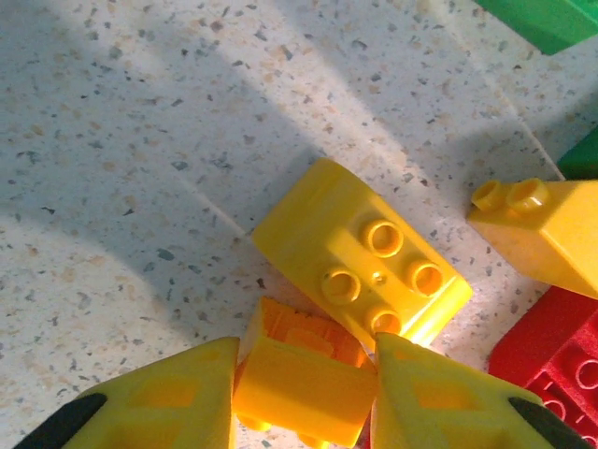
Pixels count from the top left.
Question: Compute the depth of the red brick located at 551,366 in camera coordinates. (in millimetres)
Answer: 105mm.

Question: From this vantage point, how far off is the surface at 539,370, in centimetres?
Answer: 10.5cm.

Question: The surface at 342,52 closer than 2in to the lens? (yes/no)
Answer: No.

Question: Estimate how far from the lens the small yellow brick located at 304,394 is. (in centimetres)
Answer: 8.1cm.

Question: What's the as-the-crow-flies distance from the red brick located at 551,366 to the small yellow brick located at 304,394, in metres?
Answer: 0.077m.

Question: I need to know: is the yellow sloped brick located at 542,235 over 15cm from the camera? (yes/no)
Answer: No.

